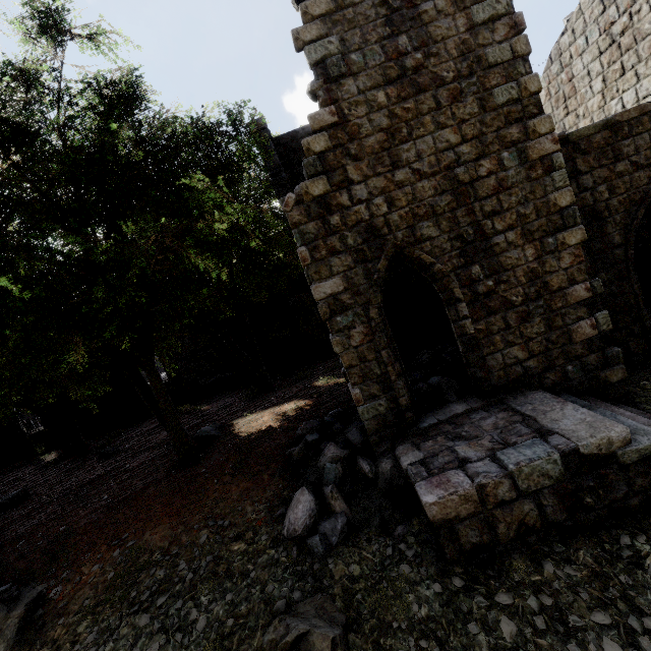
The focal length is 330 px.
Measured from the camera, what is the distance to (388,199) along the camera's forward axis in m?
7.04

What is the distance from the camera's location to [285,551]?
636cm

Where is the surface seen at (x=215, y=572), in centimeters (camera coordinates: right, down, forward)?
(-216, 483, 637)

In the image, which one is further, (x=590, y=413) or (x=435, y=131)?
(x=435, y=131)

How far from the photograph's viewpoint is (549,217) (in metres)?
7.16

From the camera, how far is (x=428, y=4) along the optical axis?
6.71 metres

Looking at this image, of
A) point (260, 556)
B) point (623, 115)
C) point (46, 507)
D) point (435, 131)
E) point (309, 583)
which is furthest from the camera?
point (46, 507)

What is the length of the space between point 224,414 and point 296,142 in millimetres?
11684

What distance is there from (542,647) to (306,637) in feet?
10.2

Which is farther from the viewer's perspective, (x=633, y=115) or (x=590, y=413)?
(x=633, y=115)

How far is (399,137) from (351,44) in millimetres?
2106

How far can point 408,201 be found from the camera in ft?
23.1

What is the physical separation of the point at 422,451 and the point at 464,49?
8.39 meters

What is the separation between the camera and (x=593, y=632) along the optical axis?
4156 millimetres

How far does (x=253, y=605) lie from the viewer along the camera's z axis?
18.4 ft

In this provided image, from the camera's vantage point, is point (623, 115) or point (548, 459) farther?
point (623, 115)

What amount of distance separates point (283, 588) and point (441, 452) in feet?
12.3

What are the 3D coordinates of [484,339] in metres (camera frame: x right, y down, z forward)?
(3.60, 0.31, 7.37)

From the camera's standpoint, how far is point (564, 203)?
708cm

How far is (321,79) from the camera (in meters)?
6.76

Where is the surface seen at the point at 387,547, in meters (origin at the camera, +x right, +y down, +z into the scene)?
(1.12, 4.04, 5.92)

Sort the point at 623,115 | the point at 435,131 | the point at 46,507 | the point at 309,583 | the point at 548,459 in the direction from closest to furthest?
1. the point at 548,459
2. the point at 309,583
3. the point at 435,131
4. the point at 623,115
5. the point at 46,507

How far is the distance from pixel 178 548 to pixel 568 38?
19.1 meters
